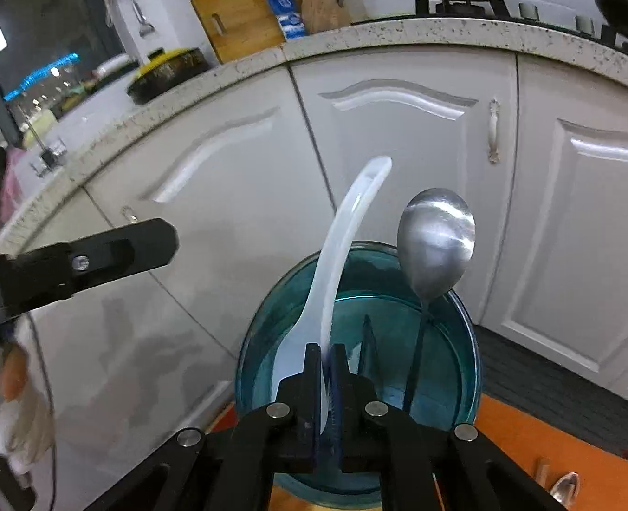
- What is the distance between the camera and the white plastic spoon at (324, 283)?
A) 77 mm
B) 123 mm
C) 48 mm
- B)
- What is the depth value of the blue cup at (450, 368)?
A) 118 mm
B) 199 mm
C) 333 mm
D) 71 mm
- A)
- distance camera the metal spoon at (436, 238)
A) 81 mm
B) 119 mm
- B)
